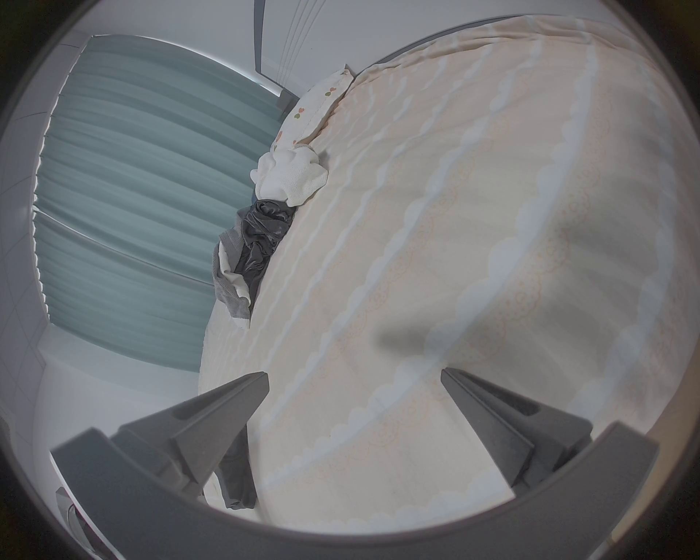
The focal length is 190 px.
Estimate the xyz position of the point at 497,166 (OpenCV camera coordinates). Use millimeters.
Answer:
(100, -77, 95)

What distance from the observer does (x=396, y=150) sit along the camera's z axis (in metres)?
0.187

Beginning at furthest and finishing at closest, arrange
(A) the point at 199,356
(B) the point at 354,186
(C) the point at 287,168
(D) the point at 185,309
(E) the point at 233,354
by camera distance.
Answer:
(A) the point at 199,356, (D) the point at 185,309, (E) the point at 233,354, (C) the point at 287,168, (B) the point at 354,186

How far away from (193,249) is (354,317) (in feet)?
6.011

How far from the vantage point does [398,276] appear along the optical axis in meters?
0.137

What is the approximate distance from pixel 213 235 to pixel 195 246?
192 millimetres

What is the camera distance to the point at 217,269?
0.358 m

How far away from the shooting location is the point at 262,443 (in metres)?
0.209

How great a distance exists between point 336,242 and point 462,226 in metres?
0.142

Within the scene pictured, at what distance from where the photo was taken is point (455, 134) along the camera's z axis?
0.425ft

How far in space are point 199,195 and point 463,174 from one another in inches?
67.57

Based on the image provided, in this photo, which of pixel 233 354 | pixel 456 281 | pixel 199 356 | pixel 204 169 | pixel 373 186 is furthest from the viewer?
pixel 199 356

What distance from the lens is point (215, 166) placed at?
1090 mm

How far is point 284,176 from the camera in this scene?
304 mm

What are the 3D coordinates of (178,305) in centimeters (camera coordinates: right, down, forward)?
(-175.7, 25.6, 153.0)

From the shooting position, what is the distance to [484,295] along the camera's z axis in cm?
8.7

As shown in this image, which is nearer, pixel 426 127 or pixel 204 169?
pixel 426 127

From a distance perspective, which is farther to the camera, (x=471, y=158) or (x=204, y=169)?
(x=204, y=169)

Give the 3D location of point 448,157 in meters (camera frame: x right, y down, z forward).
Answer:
(0.082, -0.102, 0.129)

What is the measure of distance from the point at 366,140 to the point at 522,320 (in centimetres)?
30.2

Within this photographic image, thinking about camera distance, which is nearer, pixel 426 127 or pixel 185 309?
pixel 426 127

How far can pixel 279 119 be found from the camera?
110.7 cm

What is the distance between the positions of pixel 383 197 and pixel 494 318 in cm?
14.7
